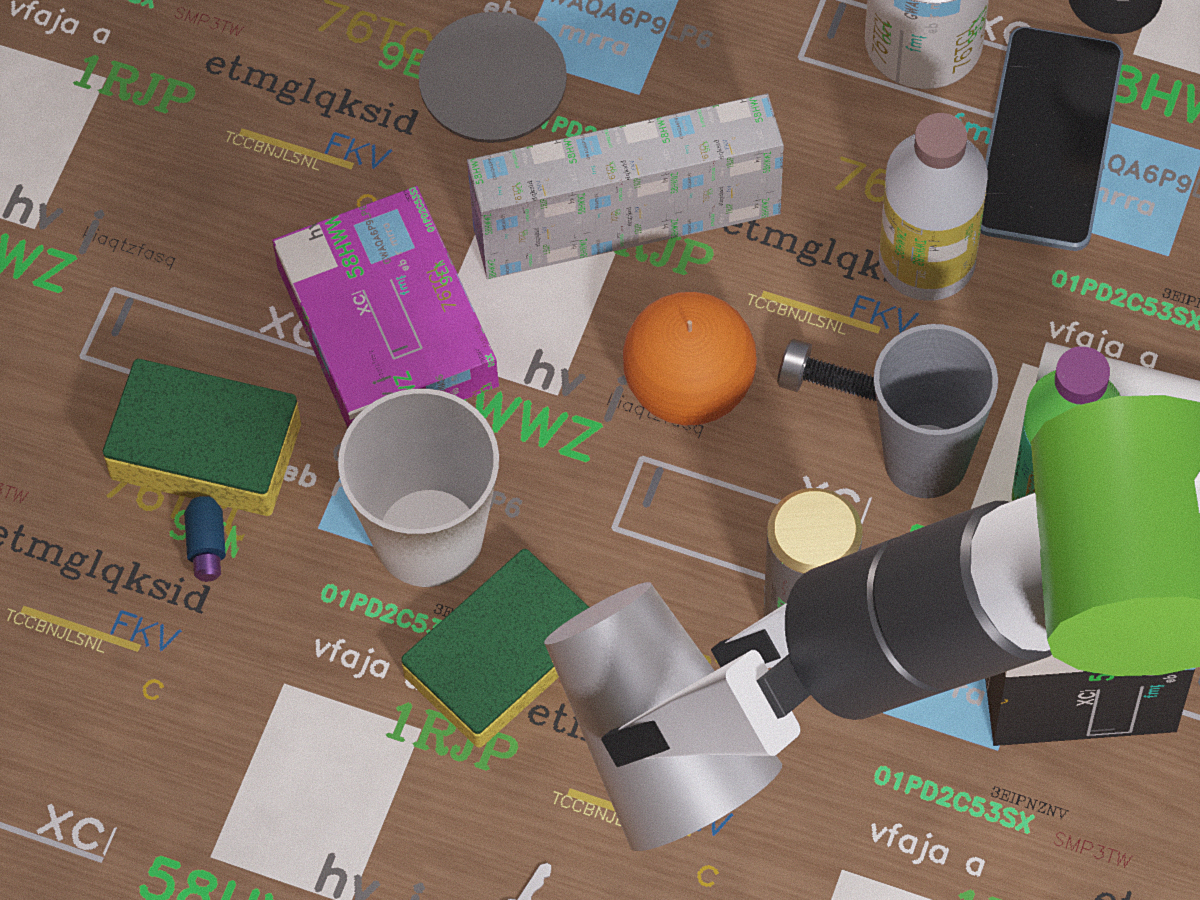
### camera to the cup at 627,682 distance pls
2.02 m

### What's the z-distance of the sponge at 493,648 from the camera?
2.43 m

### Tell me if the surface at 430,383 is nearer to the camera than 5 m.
yep

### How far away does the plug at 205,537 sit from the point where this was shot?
2.46 m

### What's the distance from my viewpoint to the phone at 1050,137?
2.59 m

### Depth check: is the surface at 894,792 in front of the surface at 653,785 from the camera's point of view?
nope

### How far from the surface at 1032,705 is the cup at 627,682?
0.42 m

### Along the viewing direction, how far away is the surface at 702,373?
2.46 m

